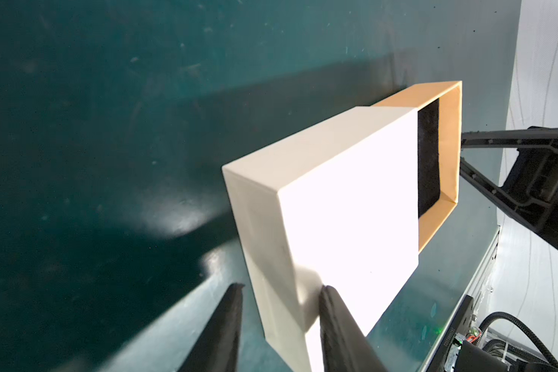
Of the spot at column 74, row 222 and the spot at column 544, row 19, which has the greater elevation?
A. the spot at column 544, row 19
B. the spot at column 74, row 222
A. the spot at column 544, row 19
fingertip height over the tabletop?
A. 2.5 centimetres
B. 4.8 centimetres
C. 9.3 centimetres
A. 2.5 centimetres
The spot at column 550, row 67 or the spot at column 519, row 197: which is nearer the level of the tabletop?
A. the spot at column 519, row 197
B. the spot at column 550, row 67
B. the spot at column 550, row 67
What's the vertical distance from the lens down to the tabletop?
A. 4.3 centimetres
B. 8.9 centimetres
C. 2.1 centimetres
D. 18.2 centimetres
B. 8.9 centimetres
